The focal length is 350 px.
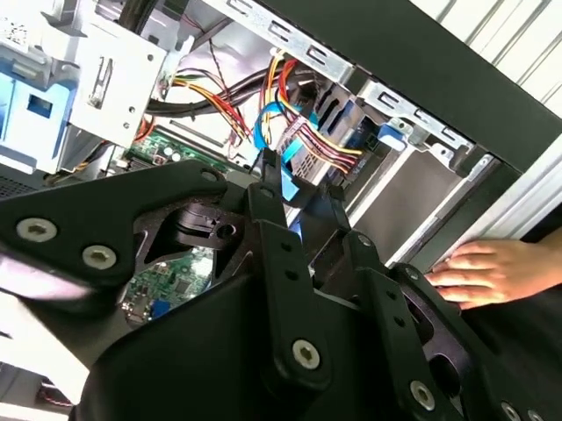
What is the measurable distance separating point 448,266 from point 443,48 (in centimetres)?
37.1

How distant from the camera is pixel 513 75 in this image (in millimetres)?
364

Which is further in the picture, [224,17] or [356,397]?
[224,17]

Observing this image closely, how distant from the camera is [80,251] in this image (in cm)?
6.4

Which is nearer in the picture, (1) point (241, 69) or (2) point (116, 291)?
(2) point (116, 291)

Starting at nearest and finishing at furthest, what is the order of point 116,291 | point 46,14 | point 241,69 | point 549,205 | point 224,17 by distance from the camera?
1. point 116,291
2. point 46,14
3. point 224,17
4. point 241,69
5. point 549,205

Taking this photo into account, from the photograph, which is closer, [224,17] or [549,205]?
[224,17]

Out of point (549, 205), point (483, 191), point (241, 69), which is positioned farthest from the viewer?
point (549, 205)

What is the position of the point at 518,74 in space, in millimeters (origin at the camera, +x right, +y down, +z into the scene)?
(253, -143, 364)

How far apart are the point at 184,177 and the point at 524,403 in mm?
104

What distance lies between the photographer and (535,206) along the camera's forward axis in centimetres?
45.7

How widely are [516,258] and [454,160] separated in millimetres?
325

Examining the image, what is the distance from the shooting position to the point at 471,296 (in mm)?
457

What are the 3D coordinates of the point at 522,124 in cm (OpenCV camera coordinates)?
(14.3, -4.9, 20.2)

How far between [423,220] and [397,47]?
12.0 cm

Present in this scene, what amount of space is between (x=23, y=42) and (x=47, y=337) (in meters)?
0.173

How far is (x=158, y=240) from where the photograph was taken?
10.1 cm

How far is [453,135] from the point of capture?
20.7 centimetres

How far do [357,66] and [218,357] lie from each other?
0.166 m

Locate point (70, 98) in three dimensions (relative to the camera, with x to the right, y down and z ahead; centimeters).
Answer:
(-11.0, -5.8, 18.1)

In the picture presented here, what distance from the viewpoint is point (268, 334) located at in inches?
2.61

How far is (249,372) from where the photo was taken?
0.209ft

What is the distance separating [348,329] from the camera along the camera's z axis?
3.30 inches
